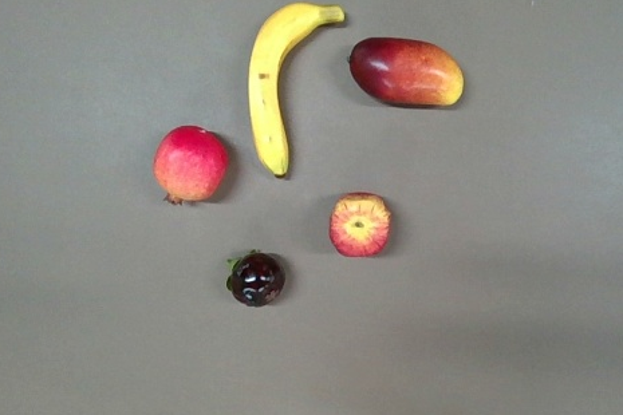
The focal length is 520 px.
Does the small dark fruit at [257, 279] have a width larger than 30 millimeters?
Yes.
The mango-like fruit at [401, 71] — how wide is it in reality (millimetres)?
66
Quick check: how far is the apple at [362, 214] from the mango-like fruit at [401, 71] (millimetres)?
150
Would the apple at [362, 214] go between two walls 90 millimeters apart?
Yes.
The plain red fruit at [192, 158] less wide than 100 millimeters?
Yes.
